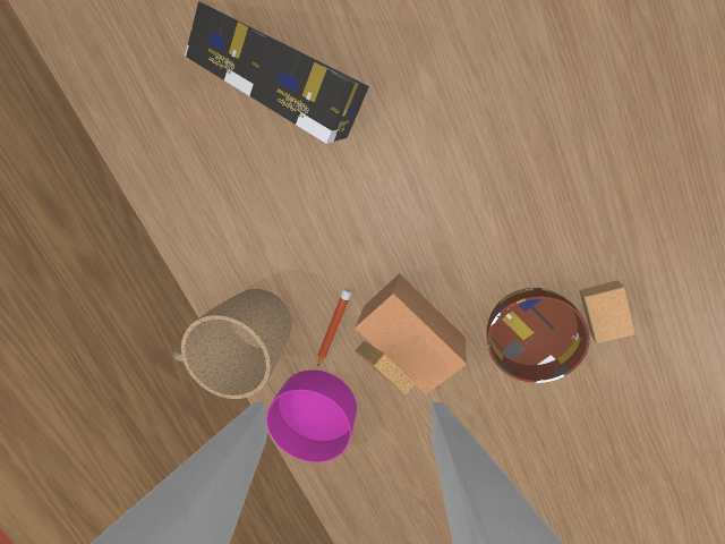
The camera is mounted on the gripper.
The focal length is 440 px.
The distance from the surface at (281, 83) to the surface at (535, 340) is 0.365 m.
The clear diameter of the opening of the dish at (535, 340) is 0.093 m.
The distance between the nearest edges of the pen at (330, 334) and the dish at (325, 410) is 0.009 m.
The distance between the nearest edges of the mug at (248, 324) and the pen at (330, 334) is 0.040 m.
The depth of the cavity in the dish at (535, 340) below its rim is 0.027 m.
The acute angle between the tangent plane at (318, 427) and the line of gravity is 90 degrees.
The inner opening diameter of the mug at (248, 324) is 0.089 m.
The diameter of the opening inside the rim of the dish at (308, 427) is 0.102 m.
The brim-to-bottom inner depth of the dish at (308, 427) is 0.035 m.
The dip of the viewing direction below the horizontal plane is 67 degrees.
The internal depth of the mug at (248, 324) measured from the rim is 0.088 m.
